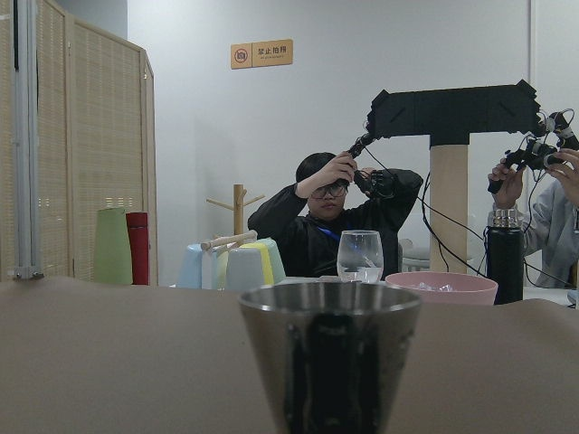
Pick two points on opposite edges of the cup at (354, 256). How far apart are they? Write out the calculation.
True size ≈ 7.5 cm
Endpoints: (337, 256), (383, 256)
Apparent size = 383 - 337 = 46 px
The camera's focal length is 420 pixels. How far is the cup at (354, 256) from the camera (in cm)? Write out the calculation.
Depth = focal length × true size / apparent size = 420 × 7.5 / 46 = 68.5 cm
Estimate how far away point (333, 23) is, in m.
2.48
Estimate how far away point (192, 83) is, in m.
2.70
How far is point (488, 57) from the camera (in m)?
2.29
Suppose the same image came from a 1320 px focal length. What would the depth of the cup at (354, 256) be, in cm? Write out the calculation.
Depth = focal length × true size / apparent size = 1320 × 7.5 / 46 = 215.2 cm
